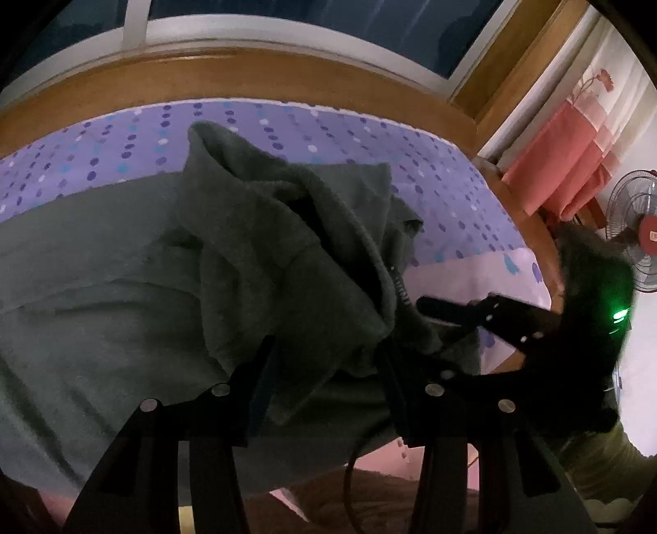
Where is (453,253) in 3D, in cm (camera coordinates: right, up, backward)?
(14.6, 2.7, -26.7)

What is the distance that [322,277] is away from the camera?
11.5cm

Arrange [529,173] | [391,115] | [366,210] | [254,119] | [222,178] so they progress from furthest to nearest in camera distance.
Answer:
1. [529,173]
2. [391,115]
3. [254,119]
4. [366,210]
5. [222,178]

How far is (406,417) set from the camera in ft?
0.231

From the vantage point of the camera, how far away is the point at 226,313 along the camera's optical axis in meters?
0.126

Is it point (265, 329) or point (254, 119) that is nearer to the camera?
point (265, 329)

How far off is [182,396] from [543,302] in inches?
19.47

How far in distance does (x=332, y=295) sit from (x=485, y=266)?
263mm

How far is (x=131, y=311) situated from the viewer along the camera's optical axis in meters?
0.121

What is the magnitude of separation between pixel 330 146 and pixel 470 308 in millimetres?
241

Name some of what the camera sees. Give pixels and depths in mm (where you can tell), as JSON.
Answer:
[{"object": "wooden sill", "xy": [246, 74], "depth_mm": 250}, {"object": "grey-green zip garment", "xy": [288, 255], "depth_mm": 121}, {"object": "pink curtain", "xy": [563, 164]}, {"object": "purple dotted sheet", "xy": [123, 144]}]

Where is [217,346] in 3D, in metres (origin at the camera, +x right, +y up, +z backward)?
(-0.059, -0.038, -0.125)

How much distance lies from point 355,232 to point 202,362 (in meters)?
0.111

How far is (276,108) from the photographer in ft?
0.960

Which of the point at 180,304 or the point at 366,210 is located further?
the point at 366,210

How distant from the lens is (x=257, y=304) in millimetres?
126

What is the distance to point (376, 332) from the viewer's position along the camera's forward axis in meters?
0.108

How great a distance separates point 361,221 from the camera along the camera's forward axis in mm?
202
